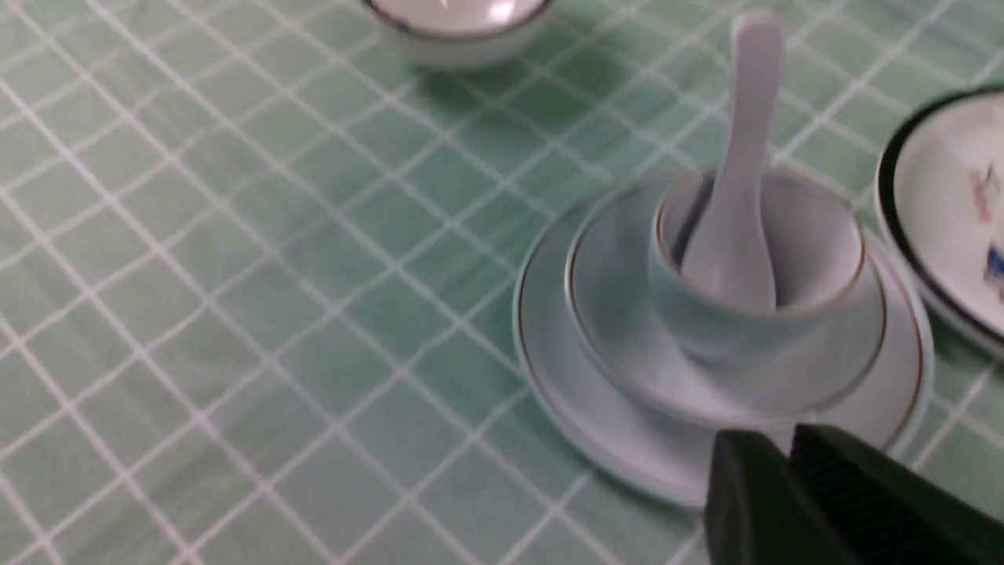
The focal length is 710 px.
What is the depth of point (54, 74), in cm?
42.8
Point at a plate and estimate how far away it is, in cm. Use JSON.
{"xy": [649, 448], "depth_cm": 29.7}
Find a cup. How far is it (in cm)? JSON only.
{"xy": [726, 336], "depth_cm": 26.5}
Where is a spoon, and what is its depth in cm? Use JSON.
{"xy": [726, 256], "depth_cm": 28.0}
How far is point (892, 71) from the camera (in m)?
0.419
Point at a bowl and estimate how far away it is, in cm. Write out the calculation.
Location: (455, 36)
Endpoints: (385, 35), (540, 35)
Size in the image = 540 - 385 = 155 px
Real size ≈ 8.4 cm
Distance = focal length * real size / size in the image = 710 * 8.4 / 155 = 38.5 cm
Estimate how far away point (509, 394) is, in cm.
32.4
